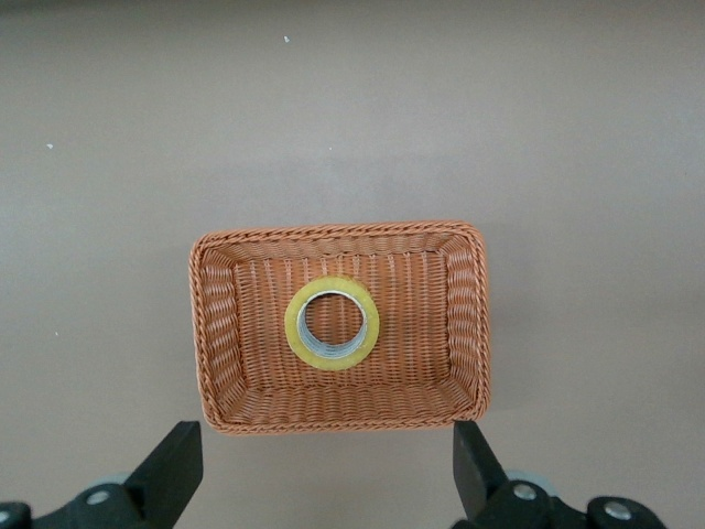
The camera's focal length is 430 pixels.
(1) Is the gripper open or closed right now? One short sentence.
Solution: The gripper is open, with its two fingers spread wide apart.
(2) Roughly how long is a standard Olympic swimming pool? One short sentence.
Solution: An Olympic swimming pool is 50 meters long.
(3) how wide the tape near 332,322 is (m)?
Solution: 0.116
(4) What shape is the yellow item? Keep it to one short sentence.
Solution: It is a round ring with a hole in the middle.
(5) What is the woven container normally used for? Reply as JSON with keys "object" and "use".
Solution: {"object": "basket", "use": "holding or carrying small items"}
